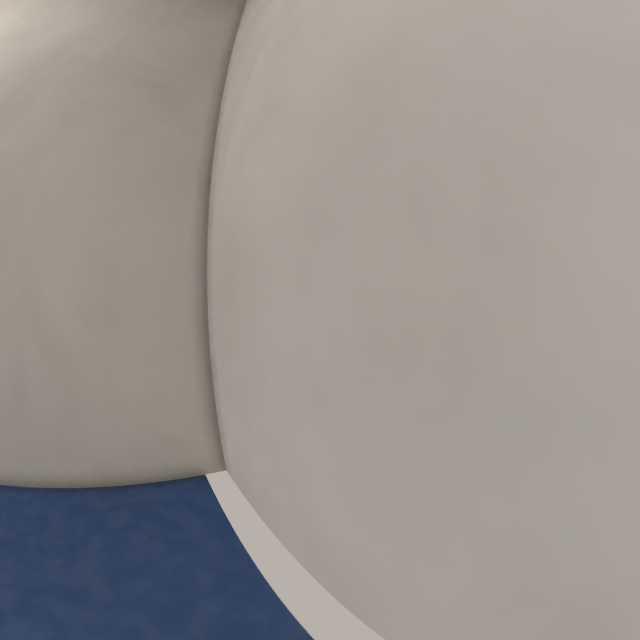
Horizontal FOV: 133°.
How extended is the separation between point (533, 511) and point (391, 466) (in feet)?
0.276

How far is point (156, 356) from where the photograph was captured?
481 mm

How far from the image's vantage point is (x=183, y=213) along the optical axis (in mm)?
530

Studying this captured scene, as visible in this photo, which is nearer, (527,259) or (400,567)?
(527,259)

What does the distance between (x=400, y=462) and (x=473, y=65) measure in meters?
0.211

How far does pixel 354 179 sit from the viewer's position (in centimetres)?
15.7

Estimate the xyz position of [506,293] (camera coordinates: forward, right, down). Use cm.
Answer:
(8.8, 7.1, -1.0)

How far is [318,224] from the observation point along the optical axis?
0.192 meters

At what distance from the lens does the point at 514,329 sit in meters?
0.085

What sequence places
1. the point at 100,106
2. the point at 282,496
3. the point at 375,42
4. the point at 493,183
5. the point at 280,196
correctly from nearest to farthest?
the point at 493,183, the point at 375,42, the point at 280,196, the point at 282,496, the point at 100,106

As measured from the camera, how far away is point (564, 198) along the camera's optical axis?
0.063m

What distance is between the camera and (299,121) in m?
0.212

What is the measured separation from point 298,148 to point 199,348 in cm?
44.9

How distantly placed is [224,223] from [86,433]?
0.496m

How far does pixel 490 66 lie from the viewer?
7.0 centimetres

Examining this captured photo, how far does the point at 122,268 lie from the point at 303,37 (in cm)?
51.1

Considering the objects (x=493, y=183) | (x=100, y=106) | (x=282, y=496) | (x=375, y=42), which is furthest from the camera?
(x=100, y=106)

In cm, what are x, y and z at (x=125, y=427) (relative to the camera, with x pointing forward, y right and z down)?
(42.5, -38.9, 21.5)

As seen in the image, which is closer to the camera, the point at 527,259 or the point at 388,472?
the point at 527,259

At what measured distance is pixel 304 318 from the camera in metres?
0.212

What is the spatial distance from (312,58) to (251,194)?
183 millimetres

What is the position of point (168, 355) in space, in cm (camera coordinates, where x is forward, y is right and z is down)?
(49.6, -30.6, 7.2)

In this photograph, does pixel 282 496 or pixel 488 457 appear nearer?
pixel 488 457
